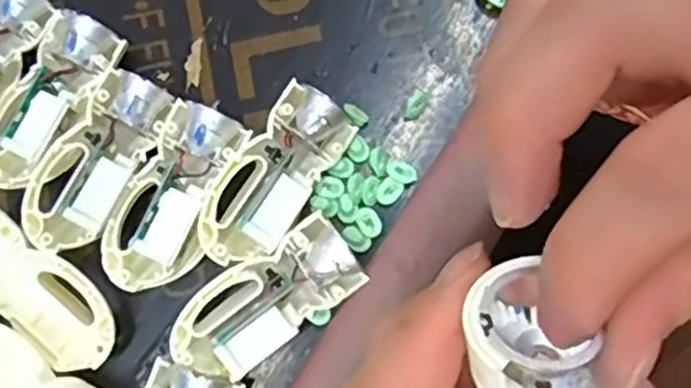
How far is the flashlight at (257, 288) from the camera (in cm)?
24.1
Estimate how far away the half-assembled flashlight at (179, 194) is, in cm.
25.5
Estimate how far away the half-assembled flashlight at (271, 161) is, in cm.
25.4
